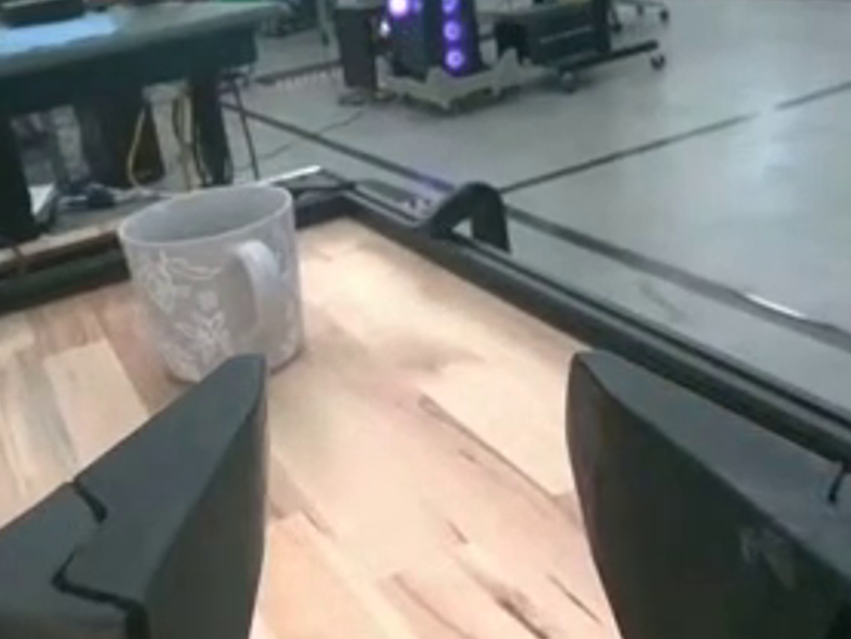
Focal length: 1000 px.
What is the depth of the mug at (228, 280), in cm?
56.9
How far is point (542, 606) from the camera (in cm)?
36.0
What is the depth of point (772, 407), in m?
0.436
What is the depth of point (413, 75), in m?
4.876
